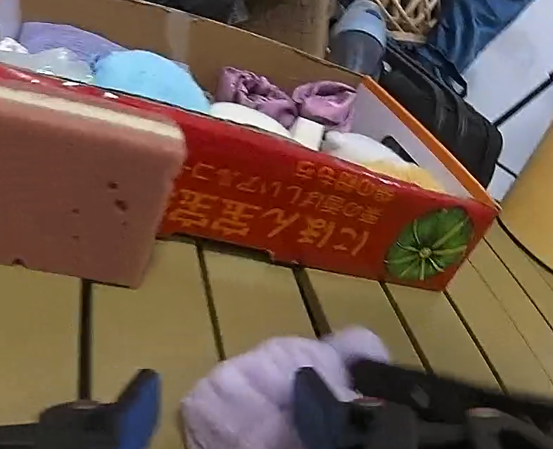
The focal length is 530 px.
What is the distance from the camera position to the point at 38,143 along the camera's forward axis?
17.1cm

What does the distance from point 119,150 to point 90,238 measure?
0.039 metres

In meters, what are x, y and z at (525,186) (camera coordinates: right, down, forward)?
(0.260, -0.041, 0.506)

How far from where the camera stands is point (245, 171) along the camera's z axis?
237mm

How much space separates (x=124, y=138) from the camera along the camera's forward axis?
0.184 m

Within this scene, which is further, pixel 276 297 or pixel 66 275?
pixel 276 297

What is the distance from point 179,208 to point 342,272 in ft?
0.339

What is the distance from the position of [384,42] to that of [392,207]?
45.5cm

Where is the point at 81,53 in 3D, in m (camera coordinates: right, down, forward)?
(-0.134, -0.122, 0.339)

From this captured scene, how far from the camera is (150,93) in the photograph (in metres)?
0.303

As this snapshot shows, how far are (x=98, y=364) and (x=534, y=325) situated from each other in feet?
1.061

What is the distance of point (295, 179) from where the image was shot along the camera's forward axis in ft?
0.803

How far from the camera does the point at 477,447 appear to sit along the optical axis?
0.082 m

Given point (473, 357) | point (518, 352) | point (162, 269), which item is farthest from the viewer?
point (518, 352)

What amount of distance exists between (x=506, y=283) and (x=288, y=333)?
24.3cm

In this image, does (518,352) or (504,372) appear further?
(518,352)

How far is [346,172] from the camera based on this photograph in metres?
0.249

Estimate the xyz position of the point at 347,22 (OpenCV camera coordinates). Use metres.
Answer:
(0.095, -0.263, 0.647)

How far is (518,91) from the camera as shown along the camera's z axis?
1.207 metres

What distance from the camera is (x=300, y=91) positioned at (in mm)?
420

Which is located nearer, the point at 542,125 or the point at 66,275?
the point at 66,275

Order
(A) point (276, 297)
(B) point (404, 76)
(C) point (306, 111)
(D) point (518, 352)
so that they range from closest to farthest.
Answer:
(A) point (276, 297) < (D) point (518, 352) < (C) point (306, 111) < (B) point (404, 76)

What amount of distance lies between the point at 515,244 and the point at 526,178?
0.234 feet
